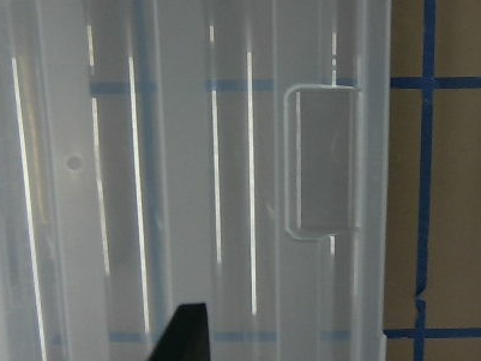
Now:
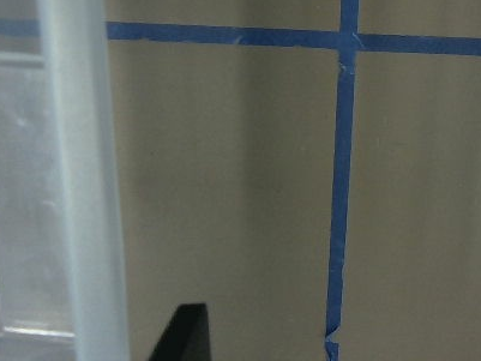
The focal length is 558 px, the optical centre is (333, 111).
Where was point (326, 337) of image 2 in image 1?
[417, 297]
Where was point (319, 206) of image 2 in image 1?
[410, 198]
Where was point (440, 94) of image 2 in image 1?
out of view
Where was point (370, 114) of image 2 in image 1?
[443, 131]
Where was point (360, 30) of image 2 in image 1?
[436, 75]
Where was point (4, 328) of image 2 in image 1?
hidden
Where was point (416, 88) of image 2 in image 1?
[474, 111]
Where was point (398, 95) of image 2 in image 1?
[462, 117]
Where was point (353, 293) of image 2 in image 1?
[435, 261]
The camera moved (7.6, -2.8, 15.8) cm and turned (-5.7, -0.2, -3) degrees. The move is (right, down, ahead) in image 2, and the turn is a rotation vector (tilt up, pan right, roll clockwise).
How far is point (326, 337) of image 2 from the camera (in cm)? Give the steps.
In image 1: (417, 297)
Lens distortion: small
With the camera's turn undone = (417, 297) rotated by (5.7, 0.2, 3) degrees = (408, 241)
Parallax in y = 241 − 337 = -96 px
Pixels from centre = 241 − 111 = 130 px
Depth = (focal length × move down − pixels from centre × move ahead) / parallax = (558 × (-2.8) − 130 × 15.8) / (-96) = (-1562.4 − 2054) / (-96) = -3616.4 / (-96) = 37.7 cm
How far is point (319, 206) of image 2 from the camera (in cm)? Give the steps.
In image 1: (410, 198)
Lens distortion: small
With the camera's turn undone = (410, 198) rotated by (5.7, 0.2, 3) degrees = (408, 146)
Parallax in x = 408 − 319 = 89 px
Pixels from centre = 408 − 333 = 75 px
Depth = (focal length × move right − pixels from centre × move ahead) / parallax = (558 × 7.6 − 75 × 15.8) / 89 = (4240.8 − 1185) / 89 = 3055.8 / 89 = 34.3 cm
